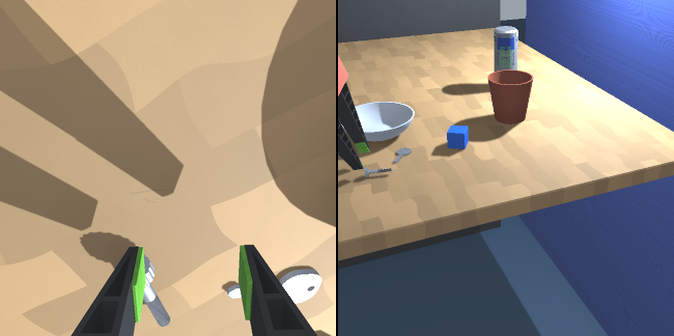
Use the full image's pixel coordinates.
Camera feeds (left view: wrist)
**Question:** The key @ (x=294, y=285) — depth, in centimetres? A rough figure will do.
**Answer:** ~19 centimetres

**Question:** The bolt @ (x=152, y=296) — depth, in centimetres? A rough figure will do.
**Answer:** ~16 centimetres

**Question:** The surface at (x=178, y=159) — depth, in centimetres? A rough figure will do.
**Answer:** ~14 centimetres

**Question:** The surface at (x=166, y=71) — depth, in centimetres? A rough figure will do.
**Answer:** ~12 centimetres

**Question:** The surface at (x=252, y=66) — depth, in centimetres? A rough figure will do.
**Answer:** ~12 centimetres

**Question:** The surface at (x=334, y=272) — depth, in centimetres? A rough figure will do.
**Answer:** ~20 centimetres

